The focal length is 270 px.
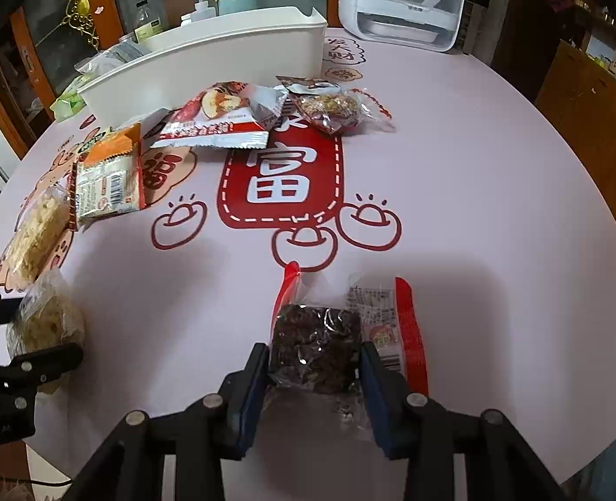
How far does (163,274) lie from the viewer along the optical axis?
0.15 metres

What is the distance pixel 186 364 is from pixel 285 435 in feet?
0.21

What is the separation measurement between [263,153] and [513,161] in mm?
260

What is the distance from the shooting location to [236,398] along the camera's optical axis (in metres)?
0.07

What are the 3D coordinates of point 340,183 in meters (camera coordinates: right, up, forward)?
(0.023, 0.048, 0.187)

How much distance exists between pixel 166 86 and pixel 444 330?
1.143ft

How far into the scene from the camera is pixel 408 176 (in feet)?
0.63

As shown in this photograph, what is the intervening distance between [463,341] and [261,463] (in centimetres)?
12.5

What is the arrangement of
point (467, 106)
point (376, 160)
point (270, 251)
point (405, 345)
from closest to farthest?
1. point (405, 345)
2. point (270, 251)
3. point (376, 160)
4. point (467, 106)

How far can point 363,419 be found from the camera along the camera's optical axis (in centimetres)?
10.5

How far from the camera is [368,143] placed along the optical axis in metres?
0.21

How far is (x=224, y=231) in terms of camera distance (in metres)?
0.17

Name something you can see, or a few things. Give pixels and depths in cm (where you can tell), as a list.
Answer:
- nut bar [338, 105]: 19.7 cm
- white appliance [404, 9]
- pale packet [45, 320]
- long white bin [224, 61]: 22.2 cm

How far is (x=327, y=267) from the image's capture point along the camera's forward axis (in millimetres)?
152

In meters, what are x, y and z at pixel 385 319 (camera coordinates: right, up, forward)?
(0.041, -0.035, 0.132)

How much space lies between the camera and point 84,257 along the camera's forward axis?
16.2 cm

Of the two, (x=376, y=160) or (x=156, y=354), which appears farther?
(x=376, y=160)

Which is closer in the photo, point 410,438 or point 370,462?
point 410,438
